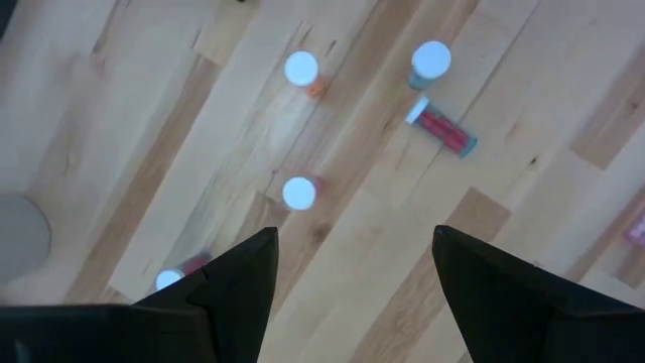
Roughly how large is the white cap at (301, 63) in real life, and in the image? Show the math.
Physical size ≈ 2.6 cm
Opposite edges: (301, 51), (301, 86)
Size in the image = 86 - 51 = 35 px
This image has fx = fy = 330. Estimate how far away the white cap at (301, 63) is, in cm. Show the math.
Distance from the camera = focal length × physical size / size in the image = 330 × 2.6 / 35 = 24.5 cm
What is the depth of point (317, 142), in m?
0.318
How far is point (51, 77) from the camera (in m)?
0.342
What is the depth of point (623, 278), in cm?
29.8
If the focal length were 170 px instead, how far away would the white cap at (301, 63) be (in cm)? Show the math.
Distance from the camera = focal length × physical size / size in the image = 170 × 2.6 / 35 = 12.6 cm
